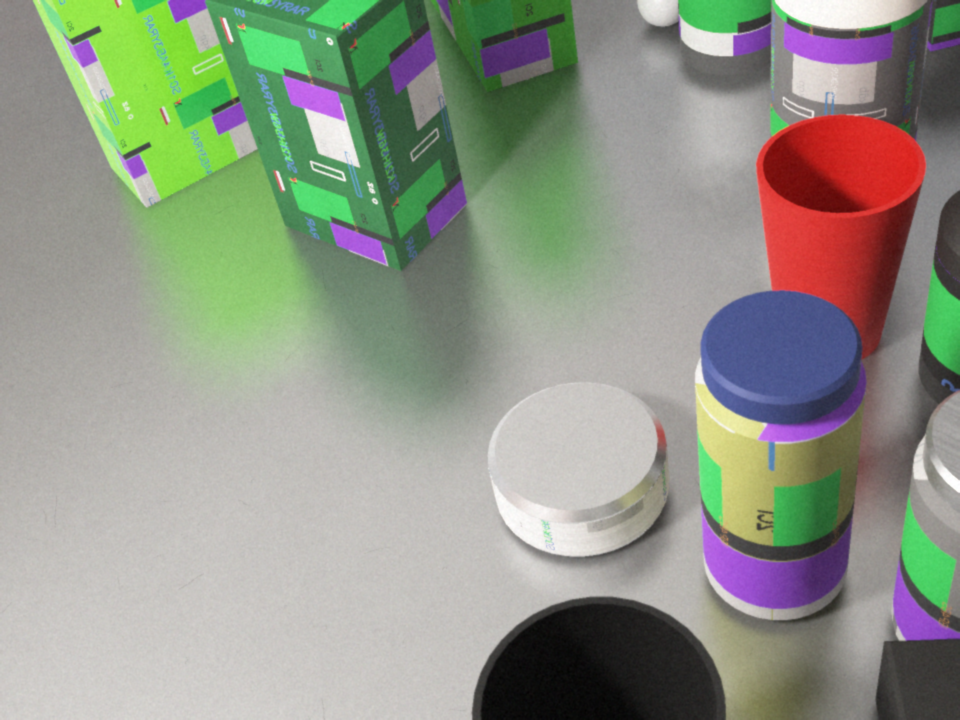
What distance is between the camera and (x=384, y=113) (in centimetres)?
67.6

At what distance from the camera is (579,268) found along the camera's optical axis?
0.718 meters

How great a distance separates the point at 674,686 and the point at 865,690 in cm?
11.3

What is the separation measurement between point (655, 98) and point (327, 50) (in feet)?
0.877

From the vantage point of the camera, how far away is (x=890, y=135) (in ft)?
1.932

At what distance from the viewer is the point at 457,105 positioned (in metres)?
0.849

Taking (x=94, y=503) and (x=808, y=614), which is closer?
(x=808, y=614)

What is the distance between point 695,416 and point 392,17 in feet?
0.861

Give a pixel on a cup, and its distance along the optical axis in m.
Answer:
(840, 182), 0.621 m

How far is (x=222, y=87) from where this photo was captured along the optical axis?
80.8cm

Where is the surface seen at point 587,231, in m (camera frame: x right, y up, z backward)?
(0.064, 0.077, -0.739)

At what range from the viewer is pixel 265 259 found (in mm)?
769

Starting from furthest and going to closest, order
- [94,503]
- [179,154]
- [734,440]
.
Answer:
[179,154] → [94,503] → [734,440]

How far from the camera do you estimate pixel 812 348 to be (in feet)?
1.480

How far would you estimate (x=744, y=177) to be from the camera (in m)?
0.750

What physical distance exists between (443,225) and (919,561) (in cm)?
38.0

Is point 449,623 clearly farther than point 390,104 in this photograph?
No

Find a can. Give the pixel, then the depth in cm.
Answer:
(579, 468), 57.4 cm

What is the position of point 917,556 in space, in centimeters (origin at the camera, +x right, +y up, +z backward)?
(16.7, -7.5, -47.2)
